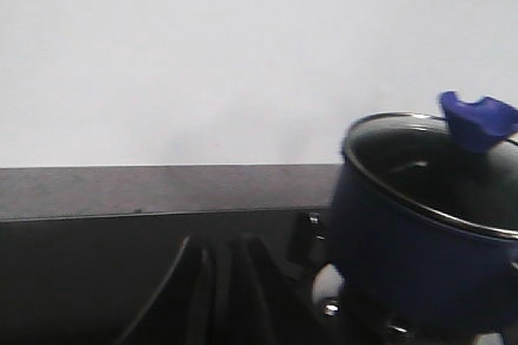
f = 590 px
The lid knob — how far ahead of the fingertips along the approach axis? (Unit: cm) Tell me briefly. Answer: Around 26.2 centimeters forward.
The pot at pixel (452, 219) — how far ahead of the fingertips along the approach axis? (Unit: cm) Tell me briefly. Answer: Around 20.8 centimeters forward.
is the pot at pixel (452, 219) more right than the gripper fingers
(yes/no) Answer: Yes.
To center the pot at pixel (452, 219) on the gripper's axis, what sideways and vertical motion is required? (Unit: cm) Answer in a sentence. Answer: It's 13.8 centimeters right and 11.1 centimeters down.
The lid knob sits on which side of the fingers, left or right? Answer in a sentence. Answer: I'd say right.
